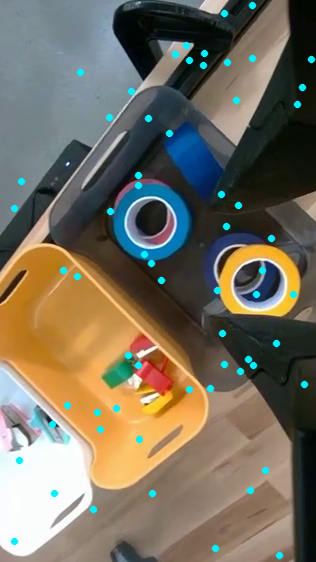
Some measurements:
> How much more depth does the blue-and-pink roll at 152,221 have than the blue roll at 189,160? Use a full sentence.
The distance from the camera to the blue-and-pink roll at 152,221 minus the distance to the blue roll at 189,160 comes out to 2.5 inches.
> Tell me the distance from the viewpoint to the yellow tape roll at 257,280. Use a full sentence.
Looking through the camera, the yellow tape roll at 257,280 is about 10.8 inches away.
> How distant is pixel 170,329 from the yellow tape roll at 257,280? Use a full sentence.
The distance from the yellow tape roll at 257,280 to pixel 170,329 is 3.6 inches.
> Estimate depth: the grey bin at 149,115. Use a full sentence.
The estimated depth of the grey bin at 149,115 from the camera is 9.7 inches.
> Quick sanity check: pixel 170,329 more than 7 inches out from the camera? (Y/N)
Y
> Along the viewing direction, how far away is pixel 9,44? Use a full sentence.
In this image, the depth of pixel 9,44 is roughly 47.9 inches.
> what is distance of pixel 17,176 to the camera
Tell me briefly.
The range from the camera to pixel 17,176 is 51.1 inches.
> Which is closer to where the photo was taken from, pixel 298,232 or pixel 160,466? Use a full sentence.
Between pixel 298,232 and pixel 160,466, the one that comes first in depth is pixel 298,232.
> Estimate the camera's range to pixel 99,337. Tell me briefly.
Along the camera's viewing axis, pixel 99,337 is 13.6 inches out.
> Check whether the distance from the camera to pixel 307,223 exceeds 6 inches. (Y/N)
Y
